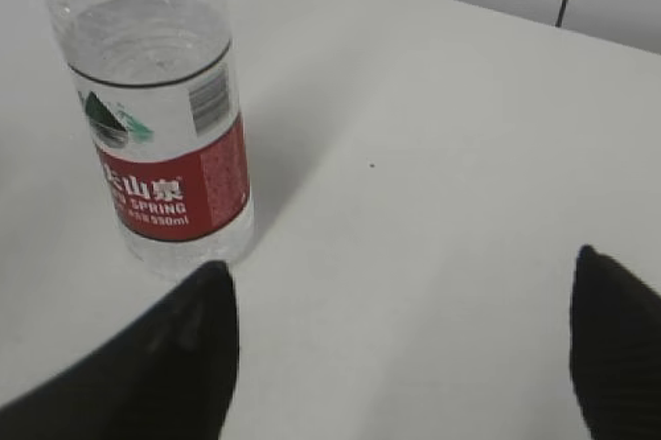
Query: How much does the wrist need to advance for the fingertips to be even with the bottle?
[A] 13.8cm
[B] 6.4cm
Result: A
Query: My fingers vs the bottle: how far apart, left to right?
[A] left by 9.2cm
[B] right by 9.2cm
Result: A
